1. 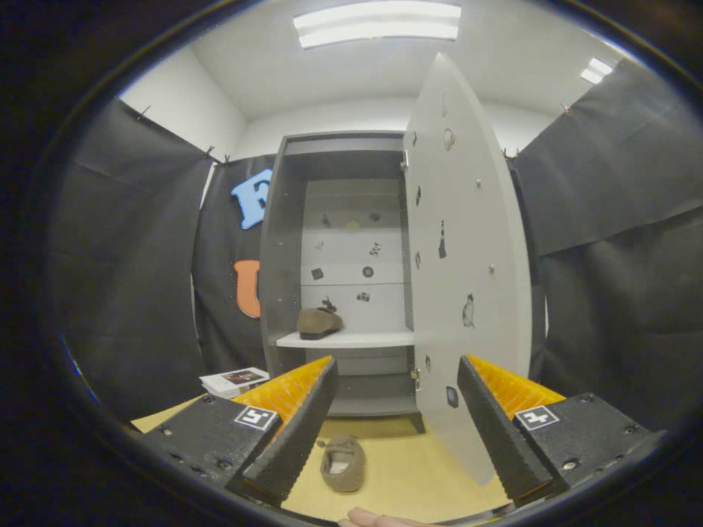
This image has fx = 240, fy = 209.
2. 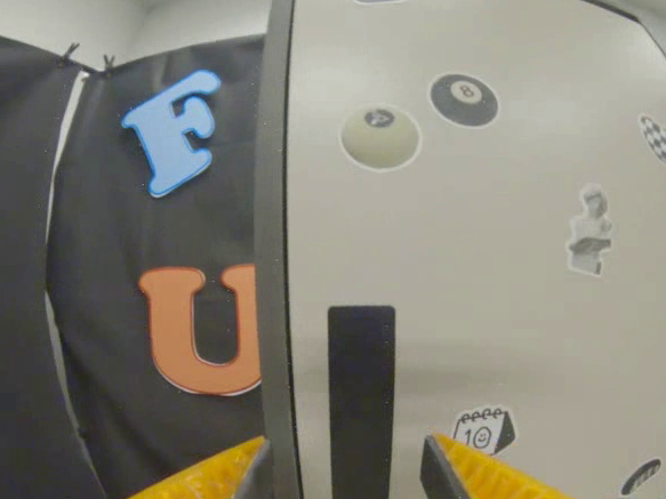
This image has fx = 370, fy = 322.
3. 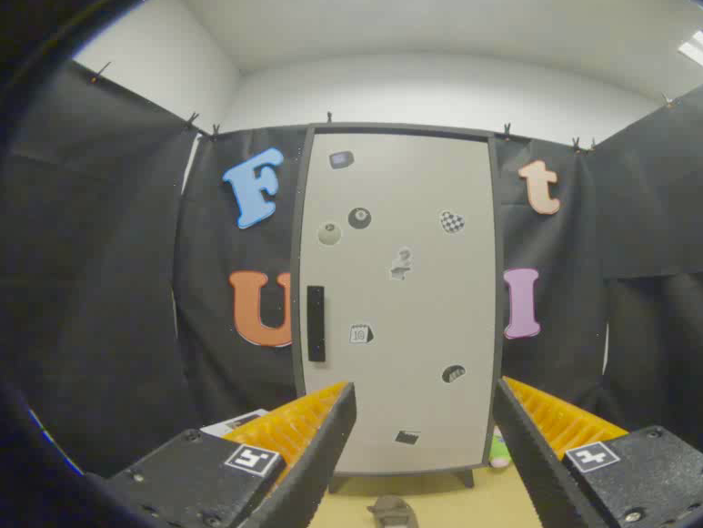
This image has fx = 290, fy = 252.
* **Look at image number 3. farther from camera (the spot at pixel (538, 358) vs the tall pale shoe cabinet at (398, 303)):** the spot at pixel (538, 358)
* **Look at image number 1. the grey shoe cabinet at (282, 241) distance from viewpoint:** 67.9cm
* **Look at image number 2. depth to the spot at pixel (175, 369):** 63.1cm
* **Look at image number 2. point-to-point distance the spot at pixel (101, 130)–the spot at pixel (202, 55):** 34.8cm
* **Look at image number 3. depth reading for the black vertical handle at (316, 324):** 44.4cm
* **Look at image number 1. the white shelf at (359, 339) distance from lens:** 57.2cm
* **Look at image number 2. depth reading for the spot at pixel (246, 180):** 68.2cm
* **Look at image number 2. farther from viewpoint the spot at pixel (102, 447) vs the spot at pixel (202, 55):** the spot at pixel (202, 55)
